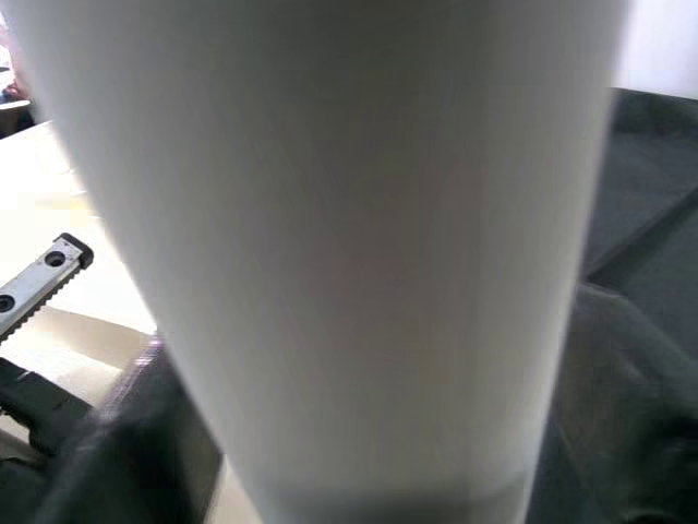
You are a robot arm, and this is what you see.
Give me the depth of the spot at (642, 340).
Answer:
6.3 cm, roughly.
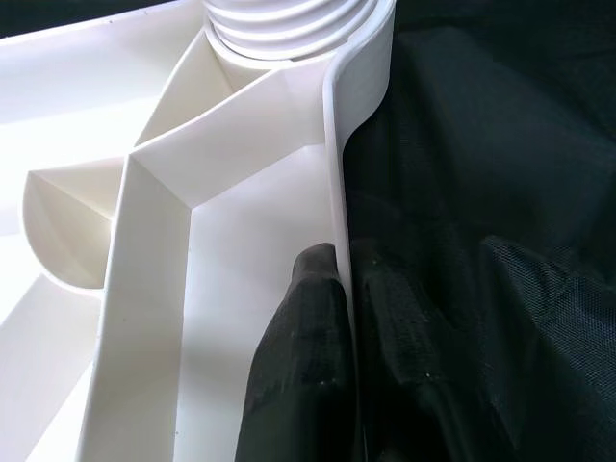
Give me the depth of the spot at (377, 110).
Answer:
14.4 cm, roughly.
